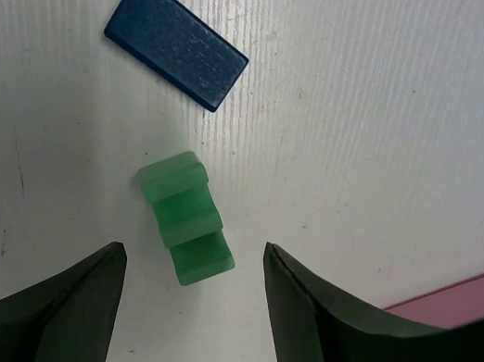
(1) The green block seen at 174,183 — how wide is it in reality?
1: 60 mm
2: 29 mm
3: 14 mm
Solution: 2
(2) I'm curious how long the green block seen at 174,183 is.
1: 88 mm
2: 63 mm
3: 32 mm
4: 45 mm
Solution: 2
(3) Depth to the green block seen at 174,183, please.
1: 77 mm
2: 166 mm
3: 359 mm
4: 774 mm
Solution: 2
